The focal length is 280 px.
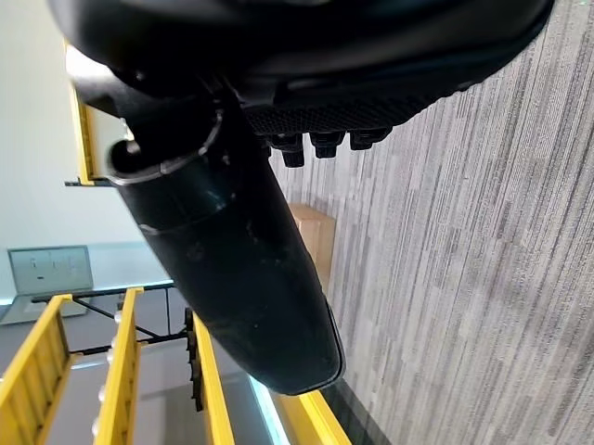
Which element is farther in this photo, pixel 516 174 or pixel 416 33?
pixel 516 174

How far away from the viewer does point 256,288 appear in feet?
0.20

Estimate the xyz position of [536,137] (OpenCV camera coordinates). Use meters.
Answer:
(0.501, -0.190, 0.579)

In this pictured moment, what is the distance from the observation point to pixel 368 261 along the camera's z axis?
1.09 meters

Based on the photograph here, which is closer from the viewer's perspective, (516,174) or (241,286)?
(241,286)

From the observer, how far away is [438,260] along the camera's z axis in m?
0.81

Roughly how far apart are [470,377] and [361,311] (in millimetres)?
451

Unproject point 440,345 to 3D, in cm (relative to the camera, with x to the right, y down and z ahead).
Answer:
(42.1, 33.7, 81.2)

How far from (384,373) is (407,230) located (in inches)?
21.23

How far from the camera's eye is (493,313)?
676mm

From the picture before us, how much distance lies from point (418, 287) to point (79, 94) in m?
0.95

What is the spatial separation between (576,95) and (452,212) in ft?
1.10

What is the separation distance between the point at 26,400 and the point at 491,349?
66.55 inches

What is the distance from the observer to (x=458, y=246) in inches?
29.49

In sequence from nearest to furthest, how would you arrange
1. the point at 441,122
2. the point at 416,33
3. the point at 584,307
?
the point at 416,33
the point at 584,307
the point at 441,122

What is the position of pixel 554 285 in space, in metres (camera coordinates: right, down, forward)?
(0.526, 0.113, 0.565)

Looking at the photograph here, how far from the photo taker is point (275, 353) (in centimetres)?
7.2

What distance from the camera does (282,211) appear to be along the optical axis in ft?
0.21

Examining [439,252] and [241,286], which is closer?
[241,286]

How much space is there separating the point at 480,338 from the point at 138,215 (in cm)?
86.8

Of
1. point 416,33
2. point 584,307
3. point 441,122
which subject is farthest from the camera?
point 441,122

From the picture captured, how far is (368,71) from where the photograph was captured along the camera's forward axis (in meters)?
0.05

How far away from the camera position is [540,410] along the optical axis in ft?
1.93
